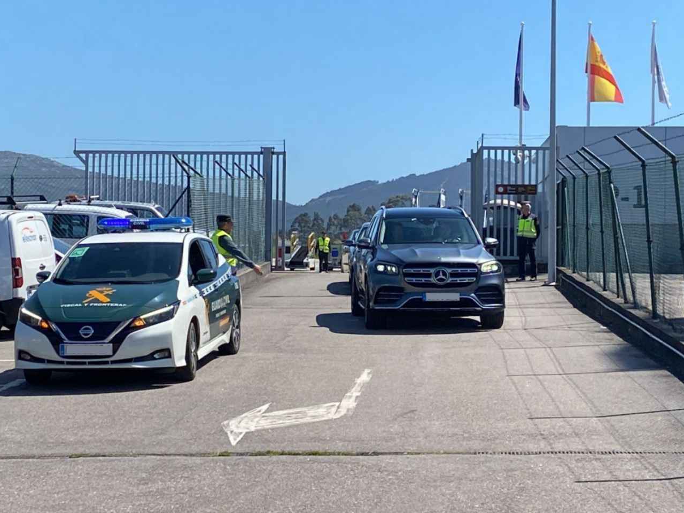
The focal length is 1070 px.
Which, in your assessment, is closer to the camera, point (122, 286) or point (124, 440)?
point (124, 440)

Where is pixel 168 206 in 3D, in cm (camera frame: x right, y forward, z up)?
(-458, 2820, 132)

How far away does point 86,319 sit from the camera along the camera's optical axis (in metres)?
10.1

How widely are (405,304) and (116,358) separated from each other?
5.76 m

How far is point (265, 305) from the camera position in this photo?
19483 mm

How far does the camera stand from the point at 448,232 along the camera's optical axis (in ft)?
54.2

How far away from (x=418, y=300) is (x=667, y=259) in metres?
3.42

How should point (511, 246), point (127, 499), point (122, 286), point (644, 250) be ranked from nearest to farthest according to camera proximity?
point (127, 499) < point (122, 286) < point (644, 250) < point (511, 246)

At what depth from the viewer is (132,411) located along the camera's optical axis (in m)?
9.08

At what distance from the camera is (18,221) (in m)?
14.4

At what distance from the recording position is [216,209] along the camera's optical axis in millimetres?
25028

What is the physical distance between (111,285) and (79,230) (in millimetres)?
8334

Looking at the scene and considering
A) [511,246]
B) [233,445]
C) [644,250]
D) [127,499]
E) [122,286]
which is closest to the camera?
[127,499]

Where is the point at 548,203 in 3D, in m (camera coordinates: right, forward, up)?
(4.60, 23.86, 1.19)

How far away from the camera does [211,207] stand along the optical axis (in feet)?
80.3

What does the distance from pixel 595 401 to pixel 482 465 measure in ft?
8.65

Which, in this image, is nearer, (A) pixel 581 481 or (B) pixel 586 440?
(A) pixel 581 481

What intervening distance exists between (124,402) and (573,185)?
13.4 metres

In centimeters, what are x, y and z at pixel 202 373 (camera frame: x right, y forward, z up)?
(-146, 1121, -122)

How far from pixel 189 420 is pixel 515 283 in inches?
652

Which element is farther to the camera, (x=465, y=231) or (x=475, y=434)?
(x=465, y=231)

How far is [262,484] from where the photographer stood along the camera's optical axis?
659 cm

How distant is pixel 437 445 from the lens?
25.0 ft
